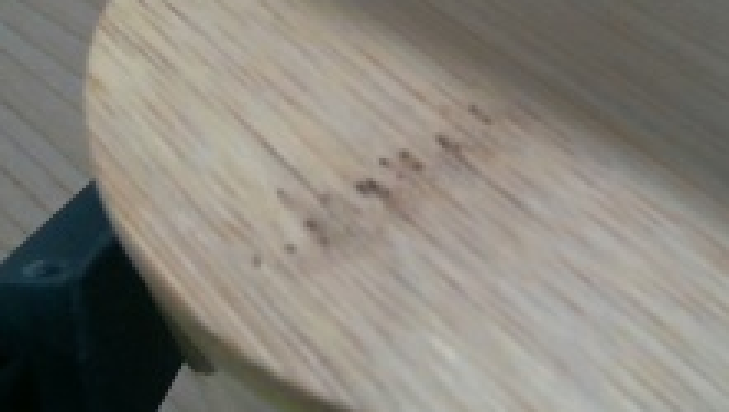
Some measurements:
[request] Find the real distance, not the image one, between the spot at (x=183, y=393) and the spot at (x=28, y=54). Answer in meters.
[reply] Around 0.097 m
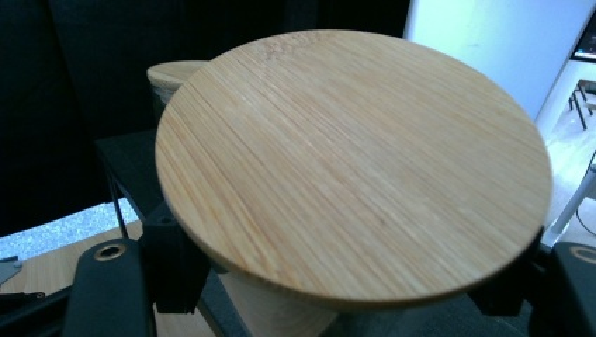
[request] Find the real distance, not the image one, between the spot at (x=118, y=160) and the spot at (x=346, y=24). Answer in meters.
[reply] Around 1.506 m
